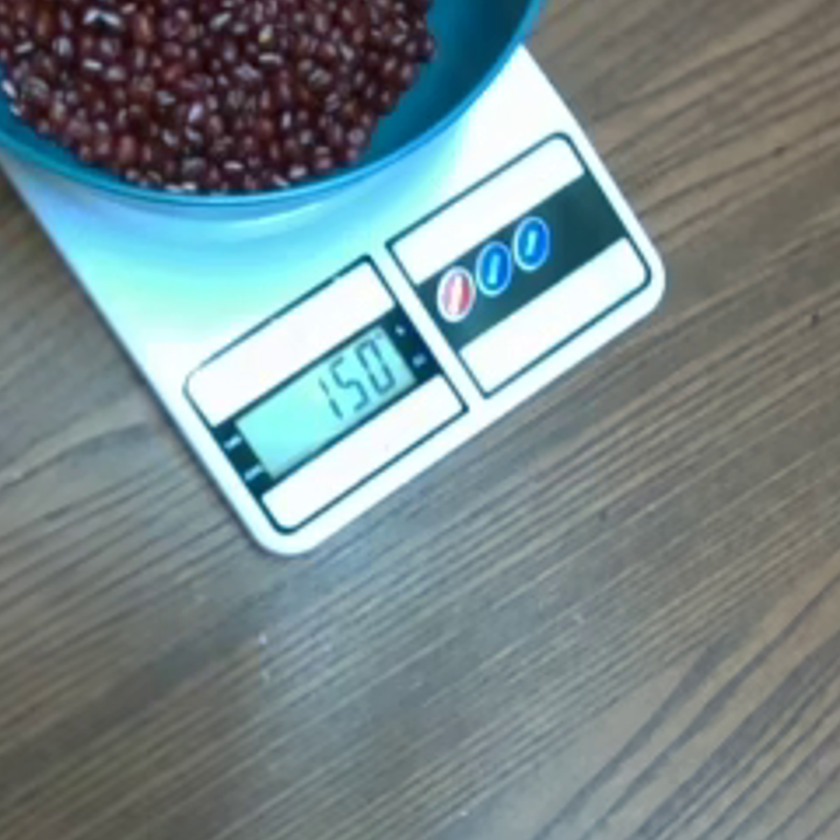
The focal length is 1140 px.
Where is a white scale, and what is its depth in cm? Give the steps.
Position in the image: (344, 323)
Opposite edges: (138, 363), (552, 87)
Apparent span = sqrt((552 - 138)**2 + (363 - 87)**2) = 498 px
Physical span ~ 15.1 cm
Depth = focal length * physical span / apparent span = 1140 * 15.1 / 498 = 34.6 cm
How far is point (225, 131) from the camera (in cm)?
30.3
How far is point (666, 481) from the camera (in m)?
0.363
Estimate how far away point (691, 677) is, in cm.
35.7
